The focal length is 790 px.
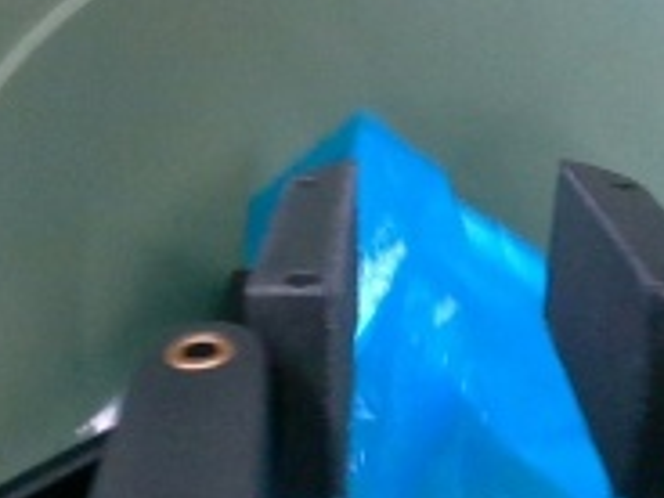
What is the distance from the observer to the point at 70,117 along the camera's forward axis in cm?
16.4

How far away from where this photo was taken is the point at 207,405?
6.3 centimetres

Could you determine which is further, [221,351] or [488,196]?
[488,196]

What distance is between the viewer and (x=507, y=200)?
230 mm

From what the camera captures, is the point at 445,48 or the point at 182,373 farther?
the point at 445,48

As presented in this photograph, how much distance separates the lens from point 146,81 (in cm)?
17.5

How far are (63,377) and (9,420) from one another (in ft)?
0.068

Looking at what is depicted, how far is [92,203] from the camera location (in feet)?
0.586

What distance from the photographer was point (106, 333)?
20.0 centimetres

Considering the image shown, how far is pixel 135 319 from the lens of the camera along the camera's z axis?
20.8cm

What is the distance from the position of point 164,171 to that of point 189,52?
3.1 cm

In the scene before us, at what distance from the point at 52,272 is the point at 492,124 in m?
0.120

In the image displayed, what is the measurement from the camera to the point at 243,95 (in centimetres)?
19.5

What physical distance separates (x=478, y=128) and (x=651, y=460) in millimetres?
149

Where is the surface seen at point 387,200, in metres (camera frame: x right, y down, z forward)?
(0.013, -0.011, 0.174)

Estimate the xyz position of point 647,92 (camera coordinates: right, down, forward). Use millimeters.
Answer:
(81, -40, 193)

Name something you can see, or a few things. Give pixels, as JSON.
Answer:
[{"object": "bag", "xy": [463, 481]}]
